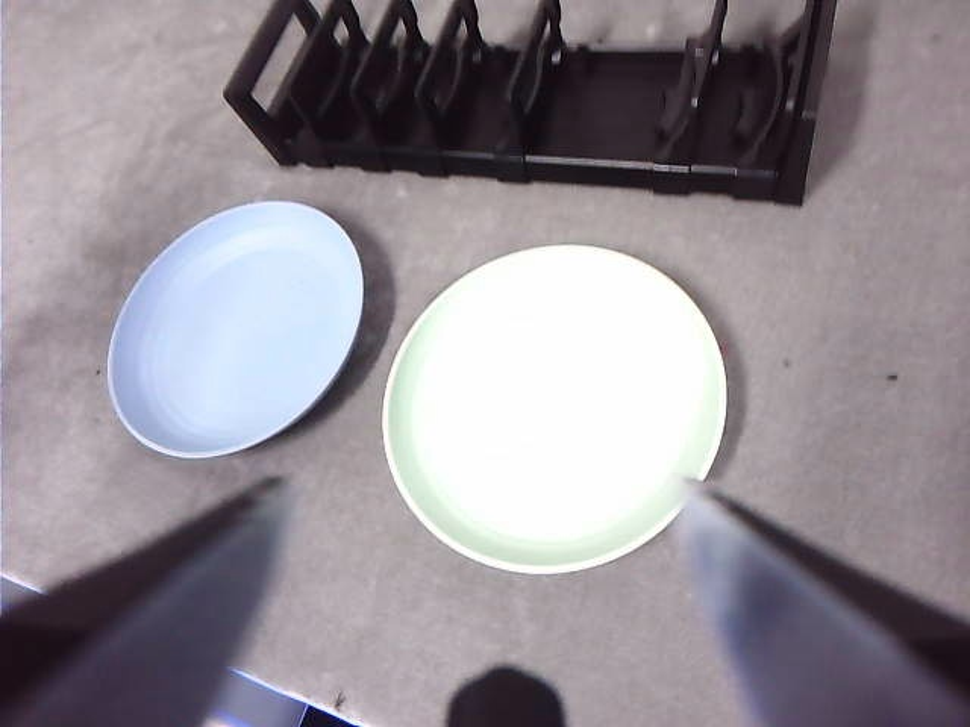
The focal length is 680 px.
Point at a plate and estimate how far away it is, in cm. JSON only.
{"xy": [556, 393], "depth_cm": 41.8}
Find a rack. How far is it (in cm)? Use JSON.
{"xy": [705, 117], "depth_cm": 45.8}
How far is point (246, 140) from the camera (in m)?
0.591
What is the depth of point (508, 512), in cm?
39.6
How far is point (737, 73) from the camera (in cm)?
46.3
